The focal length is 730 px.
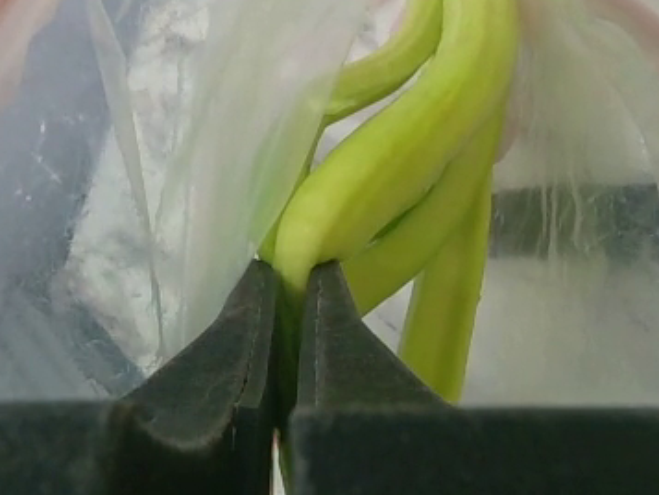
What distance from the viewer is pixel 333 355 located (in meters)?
0.10

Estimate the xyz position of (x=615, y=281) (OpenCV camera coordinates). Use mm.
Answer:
(95, 11, 243)

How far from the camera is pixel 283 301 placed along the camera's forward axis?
0.12m

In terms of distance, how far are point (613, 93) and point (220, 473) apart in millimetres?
227

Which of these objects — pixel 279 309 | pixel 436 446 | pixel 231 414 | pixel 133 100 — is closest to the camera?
pixel 436 446

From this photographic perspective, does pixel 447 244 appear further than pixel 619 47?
No

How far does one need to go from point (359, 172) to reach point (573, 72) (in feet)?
0.46

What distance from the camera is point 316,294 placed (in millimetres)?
121

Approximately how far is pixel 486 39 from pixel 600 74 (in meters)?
0.10

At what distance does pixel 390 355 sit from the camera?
3.77 inches

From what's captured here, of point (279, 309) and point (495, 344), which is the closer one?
point (279, 309)

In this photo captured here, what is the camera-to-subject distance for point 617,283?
0.24m

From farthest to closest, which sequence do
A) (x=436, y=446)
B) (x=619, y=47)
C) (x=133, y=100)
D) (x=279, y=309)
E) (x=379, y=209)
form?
(x=133, y=100) → (x=619, y=47) → (x=379, y=209) → (x=279, y=309) → (x=436, y=446)

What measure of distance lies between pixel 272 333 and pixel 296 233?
3.5 centimetres

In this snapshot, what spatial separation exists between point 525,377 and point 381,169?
147mm

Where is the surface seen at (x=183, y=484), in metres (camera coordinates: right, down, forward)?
(-0.009, 0.015, 0.046)

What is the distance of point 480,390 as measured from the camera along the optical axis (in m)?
0.28

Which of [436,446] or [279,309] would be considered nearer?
[436,446]

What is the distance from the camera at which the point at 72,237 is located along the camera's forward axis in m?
0.44

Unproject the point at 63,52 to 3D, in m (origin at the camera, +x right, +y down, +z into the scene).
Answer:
(-0.163, -0.119, 0.434)

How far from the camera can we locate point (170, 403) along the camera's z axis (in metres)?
0.08

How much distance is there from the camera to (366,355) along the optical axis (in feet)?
0.31

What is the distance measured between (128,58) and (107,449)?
0.43 metres
